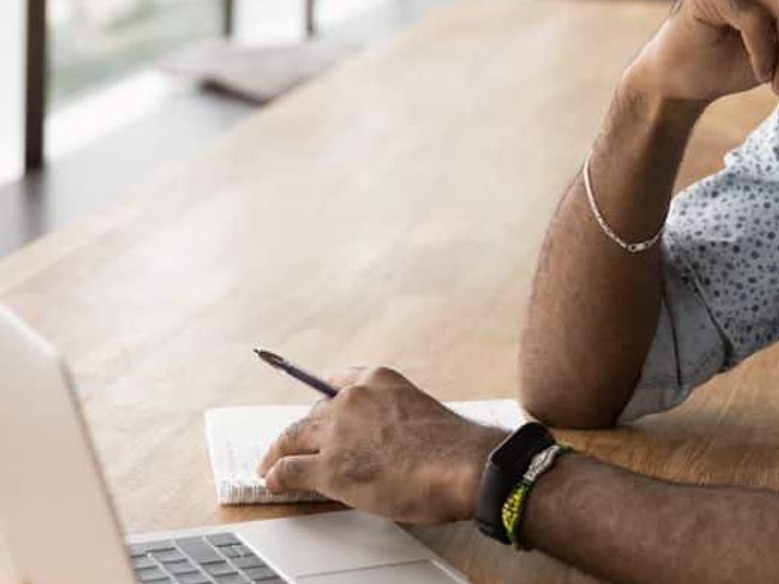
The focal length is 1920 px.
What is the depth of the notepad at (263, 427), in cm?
132.9
